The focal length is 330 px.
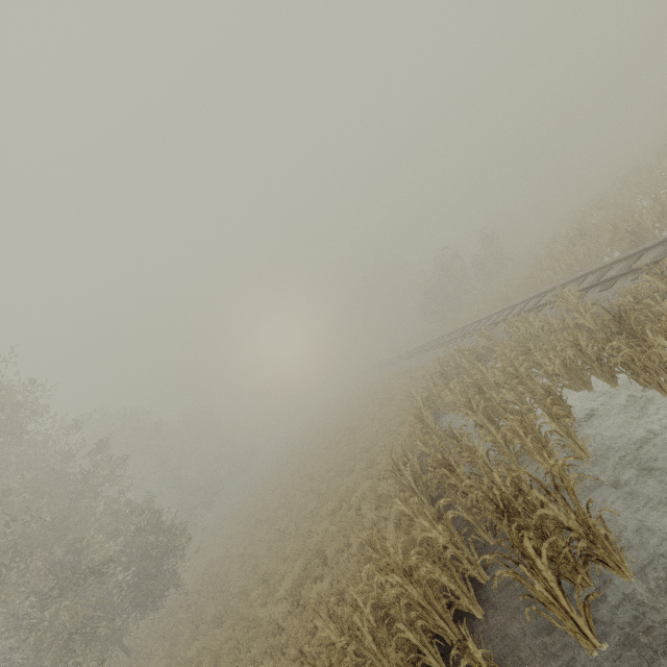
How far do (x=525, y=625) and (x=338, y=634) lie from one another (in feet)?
11.4

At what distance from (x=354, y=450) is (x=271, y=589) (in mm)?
9030

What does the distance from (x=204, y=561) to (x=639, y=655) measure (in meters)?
27.7

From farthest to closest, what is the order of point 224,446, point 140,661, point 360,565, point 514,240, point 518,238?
point 514,240
point 518,238
point 224,446
point 140,661
point 360,565

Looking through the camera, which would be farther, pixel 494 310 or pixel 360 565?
pixel 494 310

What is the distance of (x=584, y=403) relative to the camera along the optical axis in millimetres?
8789

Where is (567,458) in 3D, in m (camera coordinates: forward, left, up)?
(4.88, -3.42, -1.82)

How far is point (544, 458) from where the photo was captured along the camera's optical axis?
259 inches

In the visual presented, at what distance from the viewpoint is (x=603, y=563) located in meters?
4.81

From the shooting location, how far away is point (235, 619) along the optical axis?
12266mm

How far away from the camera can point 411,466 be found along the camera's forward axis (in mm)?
10164

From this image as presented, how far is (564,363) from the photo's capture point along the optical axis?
8906 mm

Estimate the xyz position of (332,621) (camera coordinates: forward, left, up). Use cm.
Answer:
(658, 1, -568)

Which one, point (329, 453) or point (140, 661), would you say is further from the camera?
point (329, 453)

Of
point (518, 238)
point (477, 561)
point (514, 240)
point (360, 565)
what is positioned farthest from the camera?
point (514, 240)

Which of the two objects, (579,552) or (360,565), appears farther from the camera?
(360,565)

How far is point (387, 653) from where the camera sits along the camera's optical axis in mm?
5859

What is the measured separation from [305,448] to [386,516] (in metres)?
26.3

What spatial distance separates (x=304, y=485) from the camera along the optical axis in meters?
20.8
